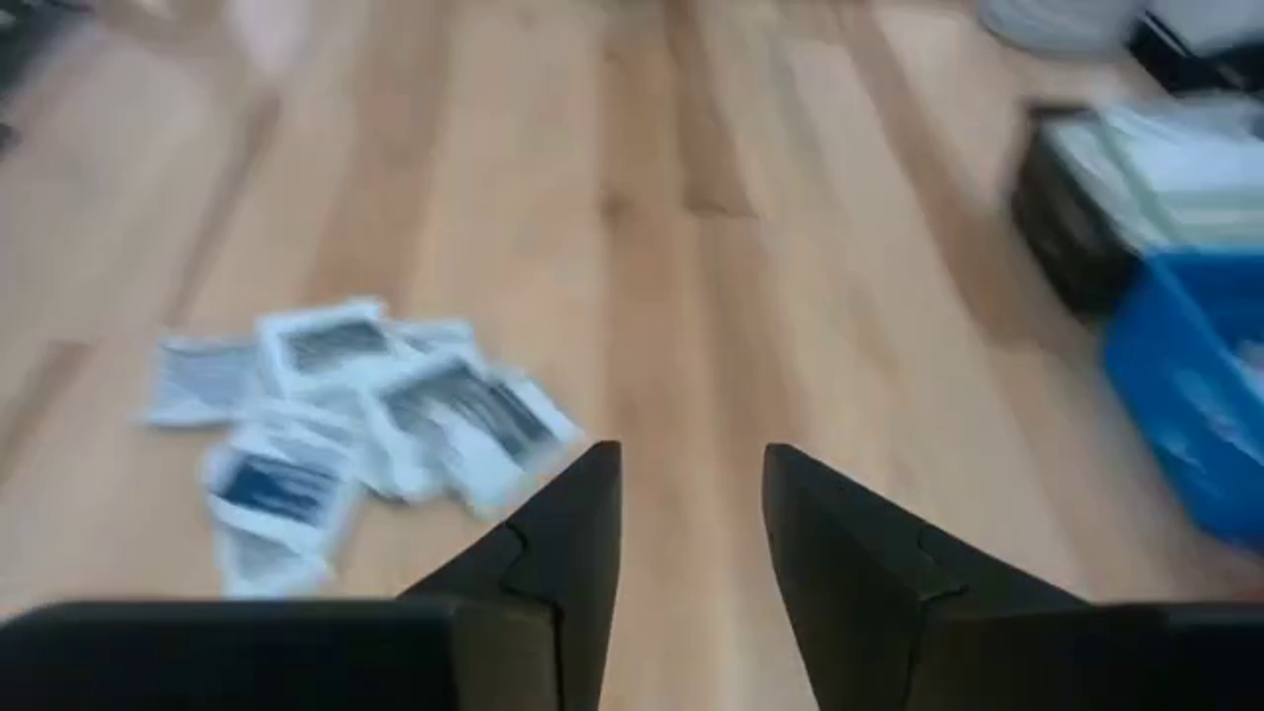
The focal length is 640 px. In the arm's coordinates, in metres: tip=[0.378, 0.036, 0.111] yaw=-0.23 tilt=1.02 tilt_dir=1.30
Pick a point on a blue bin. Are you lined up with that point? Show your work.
Blue bin: at (1191, 309)
Where the gripper would land if it went straight down: (640, 646)
Error right in the image ≈ 0.204 m
Error up in the image ≈ 0.109 m
Image right, in the arm's axes = (cos(yaw), sin(yaw)) = (cos(-0.23), sin(-0.23)) = (0.974, -0.228)
Image up, in the arm's axes = (-sin(yaw), cos(yaw)) = (0.228, 0.974)
Move = error right × image right + error up × image up = 0.204 × (0.974, -0.228) + 0.109 × (0.228, 0.974) = (0.224, 0.060) m
Target = tip + move = (0.378, 0.036) + (0.224, 0.060) = (0.602, 0.096) m
Length of the move = √(0.224² + 0.060²) = 0.232 m
Lined up (within 0.02 m)? 0.232 ≥ 0.02, so no
